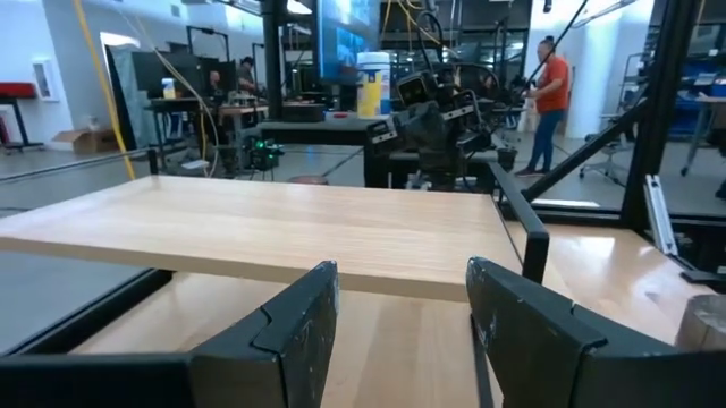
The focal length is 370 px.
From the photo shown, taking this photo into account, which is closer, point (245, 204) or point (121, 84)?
point (245, 204)

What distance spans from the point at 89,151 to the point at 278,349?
5.555m

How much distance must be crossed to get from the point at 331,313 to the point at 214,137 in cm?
445.3

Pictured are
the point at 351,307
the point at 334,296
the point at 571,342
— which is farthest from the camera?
the point at 351,307

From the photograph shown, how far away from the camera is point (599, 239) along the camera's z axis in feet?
2.124

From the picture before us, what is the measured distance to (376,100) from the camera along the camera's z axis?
122.6cm

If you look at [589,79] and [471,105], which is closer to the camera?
[471,105]

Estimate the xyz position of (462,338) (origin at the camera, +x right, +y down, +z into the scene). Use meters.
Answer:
(0.102, 0.139, 0.389)

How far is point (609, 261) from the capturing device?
1.861 ft

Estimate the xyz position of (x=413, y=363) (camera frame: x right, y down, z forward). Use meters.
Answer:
(0.046, 0.150, 0.354)

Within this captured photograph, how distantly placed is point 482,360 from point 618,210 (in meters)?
0.573

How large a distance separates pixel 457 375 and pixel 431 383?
0.090 ft

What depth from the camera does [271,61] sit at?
1.174 m

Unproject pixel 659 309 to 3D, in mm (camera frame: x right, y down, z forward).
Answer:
(355, 124, 439)

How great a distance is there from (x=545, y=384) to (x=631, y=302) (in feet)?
1.628

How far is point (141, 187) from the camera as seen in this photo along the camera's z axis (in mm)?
401

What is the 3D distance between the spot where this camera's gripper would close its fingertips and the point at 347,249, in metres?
0.140

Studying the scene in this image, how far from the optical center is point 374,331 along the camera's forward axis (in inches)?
15.73

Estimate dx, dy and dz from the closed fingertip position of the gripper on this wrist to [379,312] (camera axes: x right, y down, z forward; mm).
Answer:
(6, 105, 325)

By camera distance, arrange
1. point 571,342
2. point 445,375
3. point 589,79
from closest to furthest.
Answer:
point 571,342, point 445,375, point 589,79

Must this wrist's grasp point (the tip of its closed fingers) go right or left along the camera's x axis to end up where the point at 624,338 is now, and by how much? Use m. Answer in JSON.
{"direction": "right", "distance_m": 0.033}

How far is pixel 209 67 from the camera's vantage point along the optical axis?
4.088m

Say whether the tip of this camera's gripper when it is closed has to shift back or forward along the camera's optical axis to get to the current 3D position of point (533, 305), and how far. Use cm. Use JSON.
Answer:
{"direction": "back", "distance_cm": 3.6}

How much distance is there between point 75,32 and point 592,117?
6148 millimetres

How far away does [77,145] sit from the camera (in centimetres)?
435.7

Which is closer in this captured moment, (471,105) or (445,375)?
(445,375)

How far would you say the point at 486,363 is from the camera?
35.4cm
